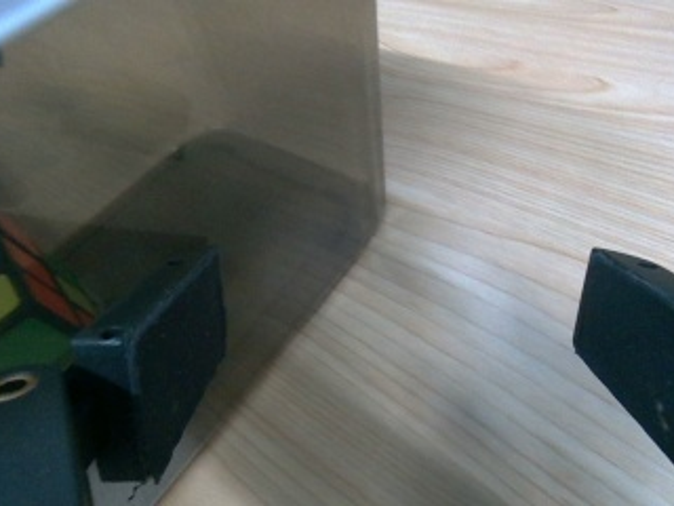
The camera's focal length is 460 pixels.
How far from the camera would you say the surface at (624, 351) is?
A) 4.6 cm
B) 13.7 cm
C) 7.9 cm
C

How far from the camera would you say the surface at (584, 483) is?
A) 3.5 cm
B) 11.4 cm
C) 6.3 cm
D) 2.0 cm
B

How far from the camera would you say the surface at (144, 365) is?
A) 10.5 cm
B) 6.5 cm
C) 17.1 cm
B

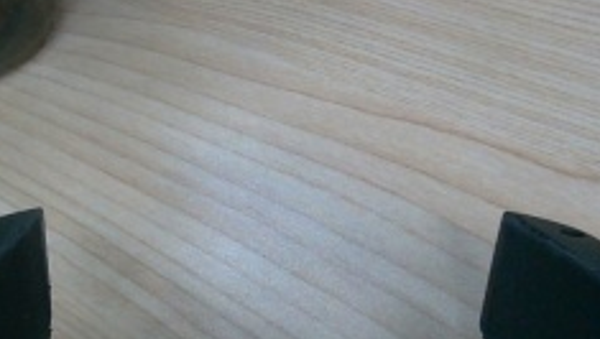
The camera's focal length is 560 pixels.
How far from the camera would you say the surface at (297, 228) is?
A) 12.6 cm
B) 27.3 cm
A

How far from the camera would you say the surface at (432, 337) is?
A) 21.0 cm
B) 39.6 cm
C) 11.2 cm
C

How far from the camera would you say the surface at (67, 251) is?
A) 24.4 cm
B) 12.2 cm
C) 34.5 cm
D) 17.3 cm
B

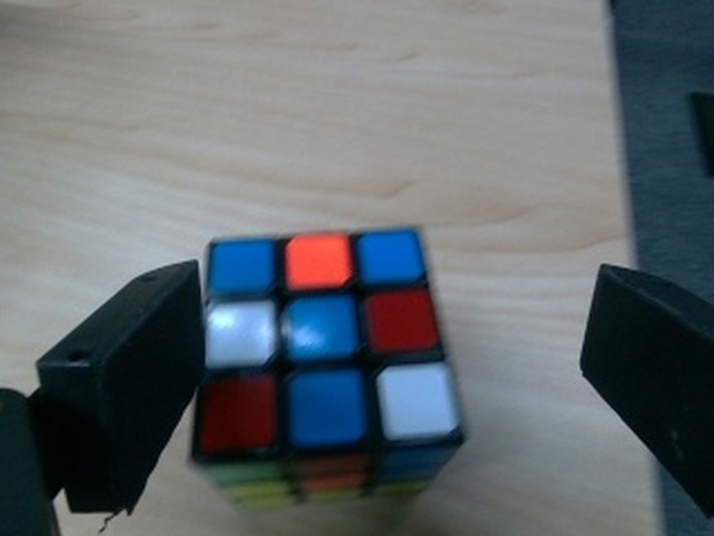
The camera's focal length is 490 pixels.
How far from the camera would you say the scrambled puzzle cube at (326, 360) is?
A) 5.3 cm
B) 10.2 cm
B

How far from the camera would you say the surface at (699, 405) is?
A) 13.4 cm
B) 6.7 cm
B

How far from the camera would you say the surface at (514, 235) is?
A) 37.3 cm
B) 10.7 cm
C) 20.0 cm
C

